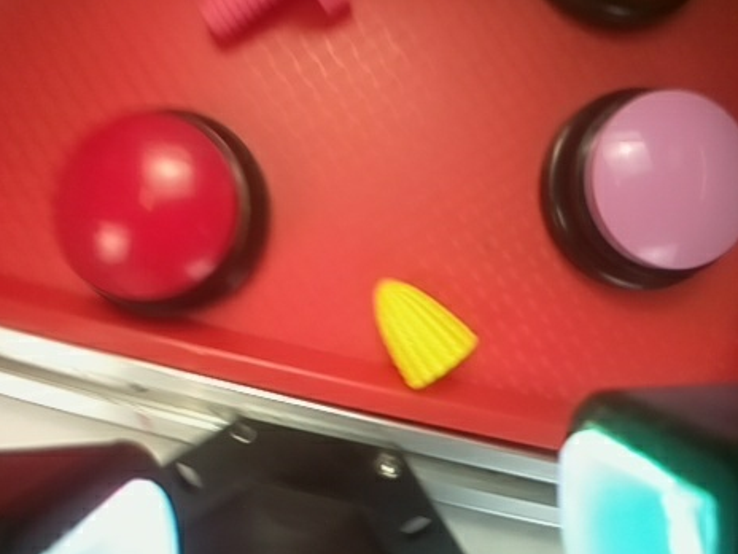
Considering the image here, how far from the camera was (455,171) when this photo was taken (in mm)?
241

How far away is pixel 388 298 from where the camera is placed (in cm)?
22.2

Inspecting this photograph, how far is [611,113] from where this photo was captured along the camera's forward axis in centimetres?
21.8

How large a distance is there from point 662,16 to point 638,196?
103 millimetres

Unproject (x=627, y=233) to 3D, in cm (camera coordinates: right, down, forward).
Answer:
(10.7, -1.8, 21.3)

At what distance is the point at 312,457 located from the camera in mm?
208

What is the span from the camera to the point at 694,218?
8.40 inches

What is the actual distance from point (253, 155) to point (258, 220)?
1.27 inches

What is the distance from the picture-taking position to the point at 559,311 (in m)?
0.239

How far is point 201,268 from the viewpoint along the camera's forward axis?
0.680 ft

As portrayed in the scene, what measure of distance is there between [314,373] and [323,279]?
0.043 meters

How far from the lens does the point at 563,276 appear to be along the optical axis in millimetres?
240

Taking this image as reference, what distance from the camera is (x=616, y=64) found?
24.6cm

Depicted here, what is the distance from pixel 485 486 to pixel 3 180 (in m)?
0.258

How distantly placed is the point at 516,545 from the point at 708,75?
0.792 feet

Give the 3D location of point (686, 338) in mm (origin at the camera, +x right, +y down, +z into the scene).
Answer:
(150, 29, 240)

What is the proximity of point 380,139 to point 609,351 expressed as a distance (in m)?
0.144

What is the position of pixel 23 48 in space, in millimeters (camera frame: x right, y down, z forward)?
(-163, -108, 237)
